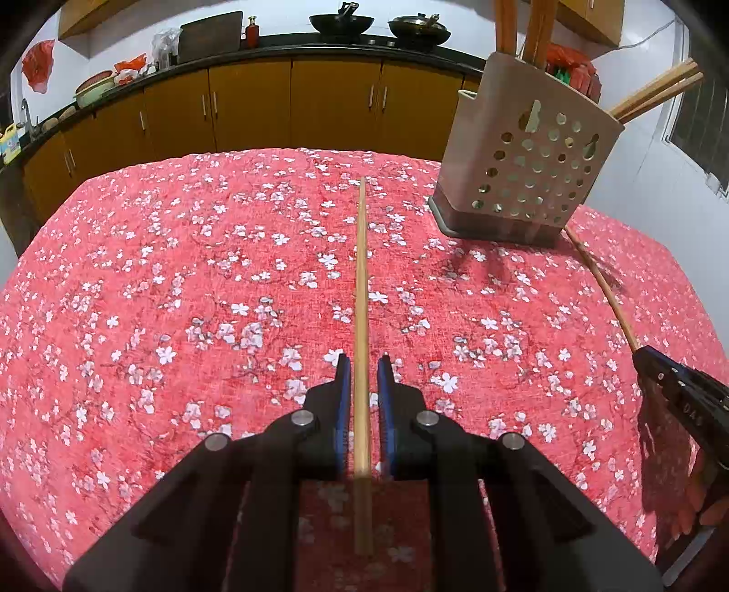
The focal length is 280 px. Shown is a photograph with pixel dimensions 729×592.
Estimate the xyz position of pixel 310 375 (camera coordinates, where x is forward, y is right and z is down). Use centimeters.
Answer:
(12.6, -2.5, 3.7)

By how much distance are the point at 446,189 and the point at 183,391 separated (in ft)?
0.72

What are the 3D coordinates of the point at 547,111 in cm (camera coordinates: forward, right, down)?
(11.9, 11.7, -11.8)

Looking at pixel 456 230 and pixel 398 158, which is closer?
pixel 456 230

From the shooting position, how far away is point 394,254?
0.608 feet

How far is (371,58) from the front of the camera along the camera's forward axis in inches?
33.44

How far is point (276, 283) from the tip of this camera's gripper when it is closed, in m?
0.07

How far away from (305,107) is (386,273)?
1.20 metres

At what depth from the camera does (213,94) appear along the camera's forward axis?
0.87 metres

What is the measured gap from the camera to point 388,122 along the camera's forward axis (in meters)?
1.10

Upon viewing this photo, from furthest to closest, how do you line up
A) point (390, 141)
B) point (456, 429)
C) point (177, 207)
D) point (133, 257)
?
1. point (390, 141)
2. point (177, 207)
3. point (133, 257)
4. point (456, 429)

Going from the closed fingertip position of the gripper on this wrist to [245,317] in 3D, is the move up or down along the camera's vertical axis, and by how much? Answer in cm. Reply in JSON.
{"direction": "up", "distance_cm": 2.4}

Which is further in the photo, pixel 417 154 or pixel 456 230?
pixel 417 154

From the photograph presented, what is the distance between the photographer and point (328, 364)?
0.13 metres

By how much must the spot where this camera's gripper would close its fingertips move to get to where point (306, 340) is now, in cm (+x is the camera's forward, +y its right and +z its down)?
(0.7, -2.8, -1.3)

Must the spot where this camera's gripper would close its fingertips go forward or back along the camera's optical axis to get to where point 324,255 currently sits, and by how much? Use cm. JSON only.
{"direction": "forward", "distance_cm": 4.7}

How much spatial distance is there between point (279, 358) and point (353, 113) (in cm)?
125.8

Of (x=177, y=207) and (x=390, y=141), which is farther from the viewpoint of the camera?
(x=390, y=141)

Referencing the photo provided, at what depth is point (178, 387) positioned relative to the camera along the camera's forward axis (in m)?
0.11

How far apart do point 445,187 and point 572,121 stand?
0.12 m

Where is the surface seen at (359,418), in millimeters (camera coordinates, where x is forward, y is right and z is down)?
(97, -2, 45)

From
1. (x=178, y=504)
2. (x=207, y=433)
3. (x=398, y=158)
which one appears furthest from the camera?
(x=398, y=158)

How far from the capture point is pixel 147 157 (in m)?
1.01

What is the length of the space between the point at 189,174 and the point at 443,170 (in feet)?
0.84

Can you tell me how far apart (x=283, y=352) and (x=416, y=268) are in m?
0.10

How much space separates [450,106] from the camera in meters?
1.04

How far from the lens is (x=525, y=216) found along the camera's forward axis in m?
0.20
